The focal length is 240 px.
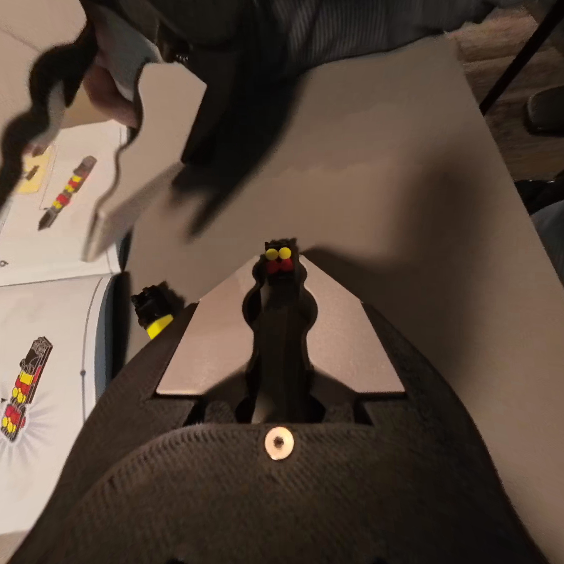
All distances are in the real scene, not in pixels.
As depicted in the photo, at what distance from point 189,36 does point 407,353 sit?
6.30 inches

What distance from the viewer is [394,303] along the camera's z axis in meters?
0.144

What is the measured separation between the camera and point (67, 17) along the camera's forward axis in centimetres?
8.8

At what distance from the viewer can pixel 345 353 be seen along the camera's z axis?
7.5 centimetres

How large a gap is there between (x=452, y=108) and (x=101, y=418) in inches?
10.81

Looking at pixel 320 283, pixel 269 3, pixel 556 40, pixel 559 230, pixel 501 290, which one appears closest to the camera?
pixel 320 283

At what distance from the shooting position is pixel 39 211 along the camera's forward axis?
0.551ft

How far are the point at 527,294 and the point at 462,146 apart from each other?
0.112 meters

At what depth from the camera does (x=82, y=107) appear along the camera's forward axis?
8.01 inches

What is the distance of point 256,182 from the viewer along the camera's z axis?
17.4 cm

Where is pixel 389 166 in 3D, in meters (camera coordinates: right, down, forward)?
(0.078, -0.084, 0.172)

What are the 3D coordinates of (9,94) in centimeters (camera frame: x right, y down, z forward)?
(-9.5, -6.5, 8.3)

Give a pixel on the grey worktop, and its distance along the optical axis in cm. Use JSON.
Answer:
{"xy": [397, 213], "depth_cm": 16.1}

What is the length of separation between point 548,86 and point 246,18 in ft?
5.513

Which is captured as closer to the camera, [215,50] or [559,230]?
[215,50]

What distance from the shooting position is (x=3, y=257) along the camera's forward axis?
156mm

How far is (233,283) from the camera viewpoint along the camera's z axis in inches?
4.21

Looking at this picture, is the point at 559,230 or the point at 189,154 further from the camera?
the point at 559,230
